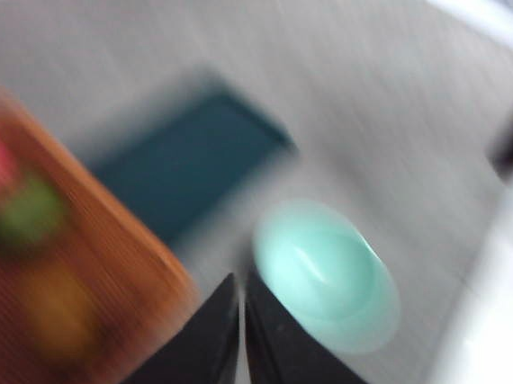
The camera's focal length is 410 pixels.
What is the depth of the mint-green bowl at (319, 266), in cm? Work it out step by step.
Physical size ≈ 17.7 cm
Edge pixels: (274, 212), (382, 344)
Apparent size = sqrt((382 - 274)^2 + (344 - 212)^2) = 171 px
Depth = focal length * physical size / apparent size = 410 * 17.7 / 171 = 42.4 cm
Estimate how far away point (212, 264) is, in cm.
42.3
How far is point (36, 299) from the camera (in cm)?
33.8
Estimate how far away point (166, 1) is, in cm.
67.6
